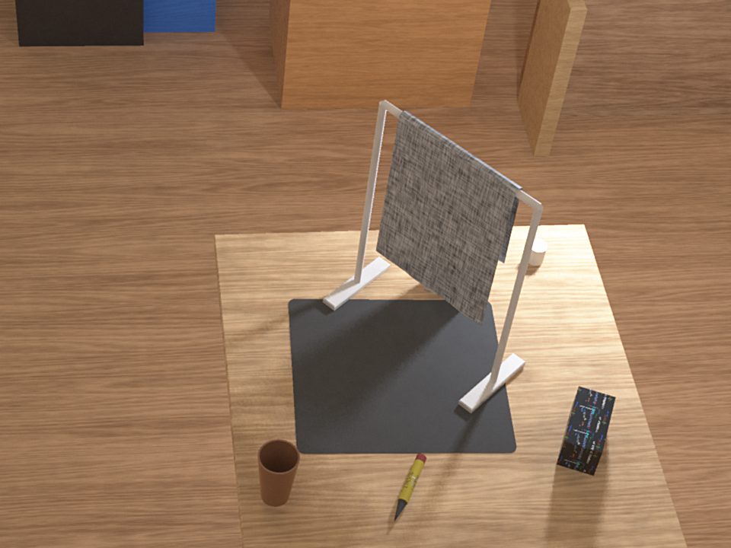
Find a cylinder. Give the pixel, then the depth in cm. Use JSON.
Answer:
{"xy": [537, 253], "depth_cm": 293.1}

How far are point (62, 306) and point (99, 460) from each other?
0.498m

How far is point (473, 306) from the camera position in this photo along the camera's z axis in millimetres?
2632

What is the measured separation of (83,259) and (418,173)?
5.581ft

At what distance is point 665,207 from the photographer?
439.1cm

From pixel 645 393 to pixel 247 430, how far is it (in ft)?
5.221

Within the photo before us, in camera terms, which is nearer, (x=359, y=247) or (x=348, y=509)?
(x=348, y=509)

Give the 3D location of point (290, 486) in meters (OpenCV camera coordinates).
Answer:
(-0.124, 0.352, 2.488)

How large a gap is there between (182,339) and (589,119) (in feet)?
4.999

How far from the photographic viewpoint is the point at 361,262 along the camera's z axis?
281.8 cm

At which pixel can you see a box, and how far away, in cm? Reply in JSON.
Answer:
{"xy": [586, 431], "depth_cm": 260.5}

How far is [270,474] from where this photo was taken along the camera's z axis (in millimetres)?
2437

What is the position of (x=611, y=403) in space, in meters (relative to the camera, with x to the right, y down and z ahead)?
(0.434, 0.229, 2.652)

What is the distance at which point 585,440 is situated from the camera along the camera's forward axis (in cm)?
259.2

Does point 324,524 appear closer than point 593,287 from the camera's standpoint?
Yes

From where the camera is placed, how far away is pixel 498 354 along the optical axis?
2670mm

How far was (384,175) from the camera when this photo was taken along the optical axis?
171.70 inches

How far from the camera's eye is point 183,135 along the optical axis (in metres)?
4.387
